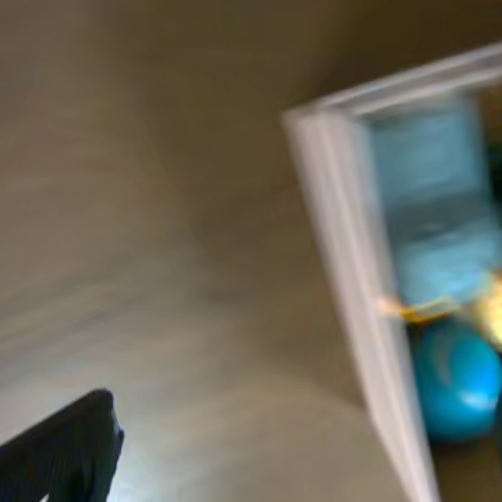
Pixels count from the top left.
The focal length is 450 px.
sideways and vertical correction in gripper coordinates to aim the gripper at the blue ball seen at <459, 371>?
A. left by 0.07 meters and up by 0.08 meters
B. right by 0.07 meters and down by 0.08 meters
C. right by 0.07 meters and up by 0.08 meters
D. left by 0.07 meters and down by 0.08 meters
B. right by 0.07 meters and down by 0.08 meters

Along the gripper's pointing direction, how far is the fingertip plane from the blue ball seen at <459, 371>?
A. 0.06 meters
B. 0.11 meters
B. 0.11 meters

